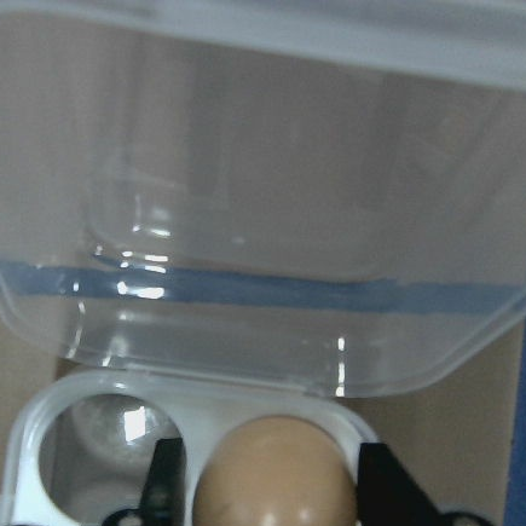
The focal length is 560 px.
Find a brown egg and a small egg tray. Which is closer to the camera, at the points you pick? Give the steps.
Brown egg: at (276, 519), depth: about 12.9 cm
Small egg tray: at (206, 408), depth: about 15.4 cm
Compare the depths: 12.9 < 15.4
Closer to the camera: brown egg
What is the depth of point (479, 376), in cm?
19.0
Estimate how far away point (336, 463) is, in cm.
13.9
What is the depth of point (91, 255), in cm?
17.9
